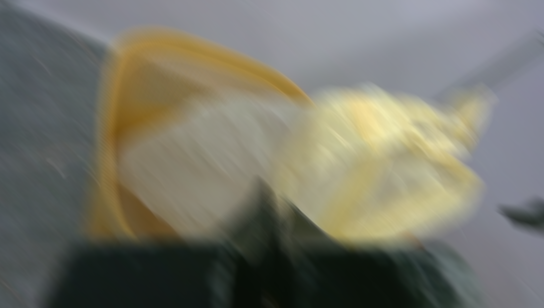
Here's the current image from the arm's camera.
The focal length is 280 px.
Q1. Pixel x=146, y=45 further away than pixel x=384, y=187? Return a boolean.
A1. true

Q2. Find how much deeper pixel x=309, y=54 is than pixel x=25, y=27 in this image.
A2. 8.2 inches

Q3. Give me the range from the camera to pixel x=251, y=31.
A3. 25.6 inches

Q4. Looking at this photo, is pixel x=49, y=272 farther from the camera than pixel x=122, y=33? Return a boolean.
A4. false

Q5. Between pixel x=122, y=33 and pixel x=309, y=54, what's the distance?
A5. 17.4 inches

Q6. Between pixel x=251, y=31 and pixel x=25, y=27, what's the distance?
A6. 17.1 inches

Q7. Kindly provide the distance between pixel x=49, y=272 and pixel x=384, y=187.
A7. 16.2 inches

